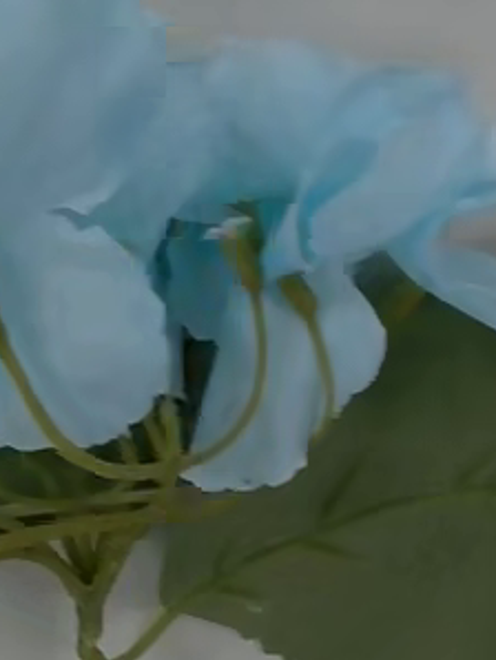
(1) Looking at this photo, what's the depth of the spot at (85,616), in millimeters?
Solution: 167 millimeters
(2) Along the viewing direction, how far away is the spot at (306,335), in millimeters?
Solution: 131 millimeters
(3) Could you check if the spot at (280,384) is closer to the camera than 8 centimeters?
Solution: no
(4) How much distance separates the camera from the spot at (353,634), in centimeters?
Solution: 17.0 centimeters
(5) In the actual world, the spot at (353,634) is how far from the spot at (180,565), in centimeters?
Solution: 3.7 centimeters
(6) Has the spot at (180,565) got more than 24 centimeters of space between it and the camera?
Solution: no
